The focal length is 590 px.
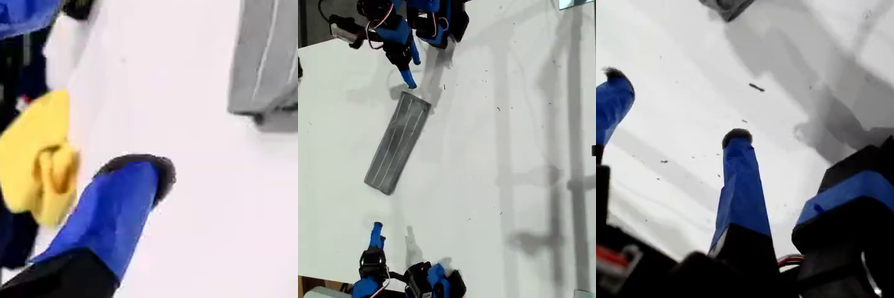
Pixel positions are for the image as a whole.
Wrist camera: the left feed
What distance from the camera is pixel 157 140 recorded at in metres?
0.600

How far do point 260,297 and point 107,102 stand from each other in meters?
0.435

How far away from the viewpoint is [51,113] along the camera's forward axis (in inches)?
40.17

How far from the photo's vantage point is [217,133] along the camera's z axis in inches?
18.67

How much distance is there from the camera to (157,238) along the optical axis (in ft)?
1.905

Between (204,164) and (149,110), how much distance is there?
0.154 meters

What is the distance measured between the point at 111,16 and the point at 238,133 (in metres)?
0.397

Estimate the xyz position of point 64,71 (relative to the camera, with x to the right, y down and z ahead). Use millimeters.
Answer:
(-147, -136, 1036)

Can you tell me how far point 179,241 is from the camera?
1.734 ft

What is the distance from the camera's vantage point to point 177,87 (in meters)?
0.561

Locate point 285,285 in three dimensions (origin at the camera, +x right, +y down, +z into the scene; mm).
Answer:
(85, 85, 370)

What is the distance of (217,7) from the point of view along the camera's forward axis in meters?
0.480

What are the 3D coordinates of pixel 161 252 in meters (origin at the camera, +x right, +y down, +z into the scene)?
(0.012, 0.098, 0.567)

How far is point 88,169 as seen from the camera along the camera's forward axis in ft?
2.810

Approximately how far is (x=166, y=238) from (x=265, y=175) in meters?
0.180

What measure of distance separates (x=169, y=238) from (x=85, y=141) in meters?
0.356

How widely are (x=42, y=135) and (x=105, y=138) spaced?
0.260 meters

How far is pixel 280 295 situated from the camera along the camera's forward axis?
1.227ft
